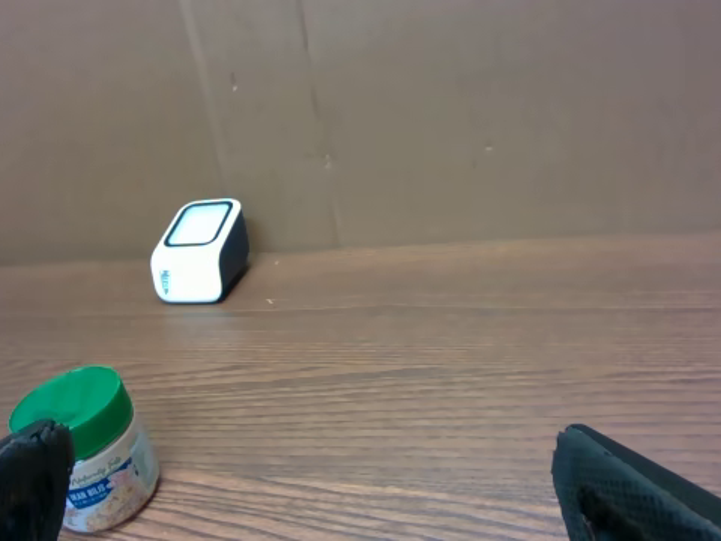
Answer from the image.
The brown cardboard wall at column 478, row 104 — depth? 552 millimetres
Is pixel column 179, row 471 less than 700 millimetres from the camera? Reply YES or NO. YES
How far off is pixel column 470, row 114 from whoever took this picture? 558 millimetres
i need the depth for pixel column 494, row 95 545 millimetres
